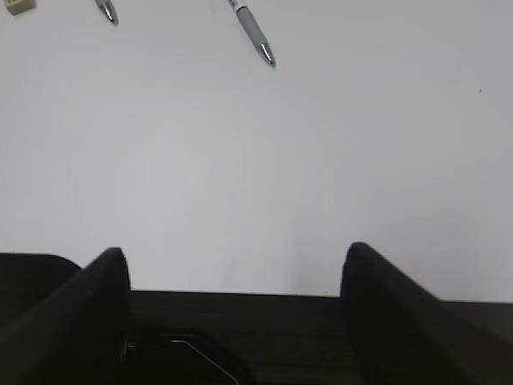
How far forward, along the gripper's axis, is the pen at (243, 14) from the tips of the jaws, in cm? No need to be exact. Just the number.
28
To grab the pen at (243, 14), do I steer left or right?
right
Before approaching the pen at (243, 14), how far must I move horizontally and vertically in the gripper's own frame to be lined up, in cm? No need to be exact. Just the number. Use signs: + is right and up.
[1, 6]
